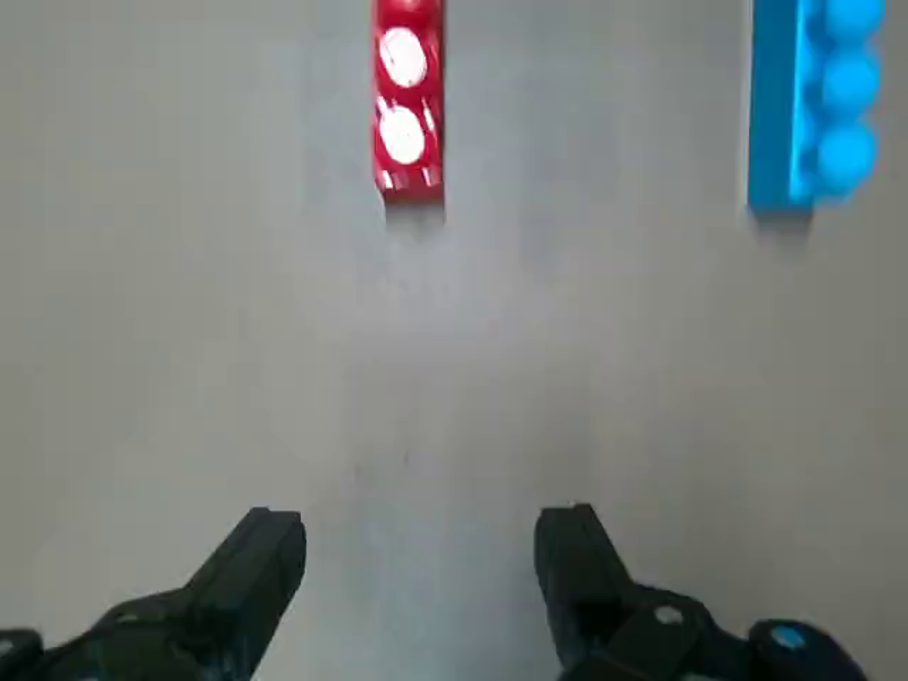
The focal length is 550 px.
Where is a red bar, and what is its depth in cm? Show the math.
Pixel: (407, 48)
Edges: (375, 101), (441, 101)
Apparent span = 441 - 375 = 66 px
Real span ≈ 3.1 cm
Depth = focal length · real span / apparent span = 550 · 3.1 / 66 = 25.8 cm
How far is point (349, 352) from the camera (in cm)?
29.5
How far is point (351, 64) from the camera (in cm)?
28.5
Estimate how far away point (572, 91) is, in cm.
29.0
